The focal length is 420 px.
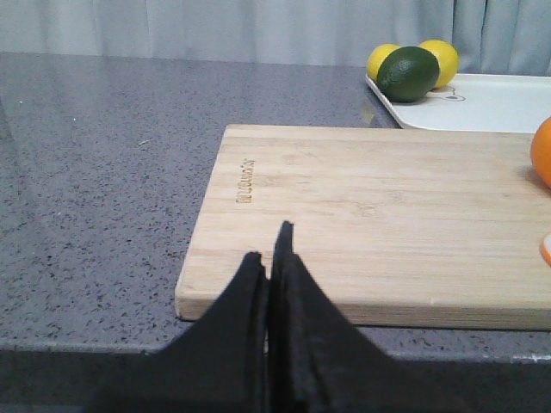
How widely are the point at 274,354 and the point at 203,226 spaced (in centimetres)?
14.8

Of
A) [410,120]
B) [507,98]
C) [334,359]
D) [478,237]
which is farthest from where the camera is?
[507,98]

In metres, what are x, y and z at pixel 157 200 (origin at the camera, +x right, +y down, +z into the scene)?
(-0.085, 0.009, 0.305)

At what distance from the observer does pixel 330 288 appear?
201 millimetres

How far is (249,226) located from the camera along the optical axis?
0.246 m

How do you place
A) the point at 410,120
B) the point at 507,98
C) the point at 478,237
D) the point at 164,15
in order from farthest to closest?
1. the point at 164,15
2. the point at 507,98
3. the point at 410,120
4. the point at 478,237

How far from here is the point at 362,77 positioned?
67.6 centimetres

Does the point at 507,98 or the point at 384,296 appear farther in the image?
the point at 507,98

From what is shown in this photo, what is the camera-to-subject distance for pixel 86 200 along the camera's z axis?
0.300 meters

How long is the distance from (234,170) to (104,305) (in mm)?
137

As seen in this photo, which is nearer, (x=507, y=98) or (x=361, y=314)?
(x=361, y=314)

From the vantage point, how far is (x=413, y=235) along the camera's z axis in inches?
9.63

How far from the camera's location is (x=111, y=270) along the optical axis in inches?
9.17

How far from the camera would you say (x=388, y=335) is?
19.5 cm

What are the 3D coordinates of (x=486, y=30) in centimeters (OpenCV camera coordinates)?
(36.1, -26.9, 73.0)

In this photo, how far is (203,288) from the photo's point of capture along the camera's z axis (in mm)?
198

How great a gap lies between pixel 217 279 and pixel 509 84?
0.620 meters

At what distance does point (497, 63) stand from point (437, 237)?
2.116ft

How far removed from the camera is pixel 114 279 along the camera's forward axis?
22.7 centimetres

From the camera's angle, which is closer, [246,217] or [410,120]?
[246,217]

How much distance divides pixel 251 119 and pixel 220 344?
41.6cm

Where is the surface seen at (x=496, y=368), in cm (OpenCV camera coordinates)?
(9.7, 8.0, 18.8)

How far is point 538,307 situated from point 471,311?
3.2 centimetres
